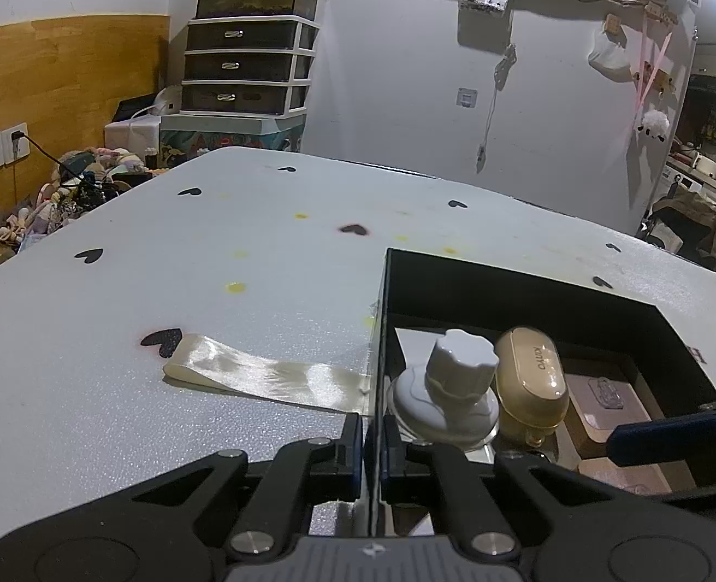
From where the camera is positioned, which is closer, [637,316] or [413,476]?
[413,476]

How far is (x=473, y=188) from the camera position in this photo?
61.7cm

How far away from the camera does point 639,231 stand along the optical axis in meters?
1.070

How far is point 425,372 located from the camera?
0.569 ft

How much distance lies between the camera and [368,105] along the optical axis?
3.672ft

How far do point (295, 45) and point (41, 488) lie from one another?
1.042 m

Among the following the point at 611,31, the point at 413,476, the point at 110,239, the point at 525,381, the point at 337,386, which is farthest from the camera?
the point at 611,31

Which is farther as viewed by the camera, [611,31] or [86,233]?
[611,31]

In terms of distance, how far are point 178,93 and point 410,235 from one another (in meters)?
1.025

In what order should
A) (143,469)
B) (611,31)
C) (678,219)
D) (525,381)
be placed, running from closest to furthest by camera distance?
(143,469) → (525,381) → (611,31) → (678,219)

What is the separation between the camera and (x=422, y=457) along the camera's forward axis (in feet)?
0.334

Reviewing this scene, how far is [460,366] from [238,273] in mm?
212

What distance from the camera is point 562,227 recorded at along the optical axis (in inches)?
21.41

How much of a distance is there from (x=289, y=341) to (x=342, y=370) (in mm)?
41

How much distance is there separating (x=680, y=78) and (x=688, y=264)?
0.742 metres

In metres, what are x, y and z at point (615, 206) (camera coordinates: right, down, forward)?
(0.789, -0.279, 1.066)

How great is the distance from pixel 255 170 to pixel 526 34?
89.0cm

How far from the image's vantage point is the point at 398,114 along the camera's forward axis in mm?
1115

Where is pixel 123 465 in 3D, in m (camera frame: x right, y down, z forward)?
(-0.111, 0.079, 0.156)

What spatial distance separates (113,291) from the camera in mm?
271

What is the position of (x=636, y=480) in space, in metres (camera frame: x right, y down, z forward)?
(0.151, 0.099, 0.165)

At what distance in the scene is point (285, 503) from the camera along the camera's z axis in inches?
2.79

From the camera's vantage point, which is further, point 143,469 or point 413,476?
point 143,469
